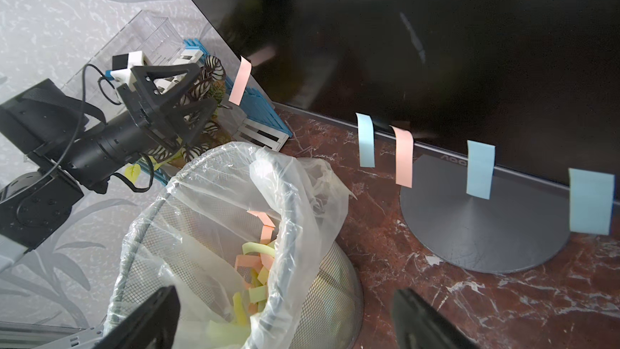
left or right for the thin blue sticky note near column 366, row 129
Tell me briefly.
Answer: From what I can see, right.
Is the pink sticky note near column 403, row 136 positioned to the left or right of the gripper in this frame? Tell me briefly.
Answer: Right!
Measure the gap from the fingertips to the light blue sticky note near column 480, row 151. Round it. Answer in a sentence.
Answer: That's about 21cm.
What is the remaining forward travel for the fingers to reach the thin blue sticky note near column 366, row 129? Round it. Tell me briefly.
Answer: 22cm in the pointing direction.
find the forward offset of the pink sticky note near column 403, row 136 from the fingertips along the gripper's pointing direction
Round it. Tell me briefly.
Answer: 19cm forward.
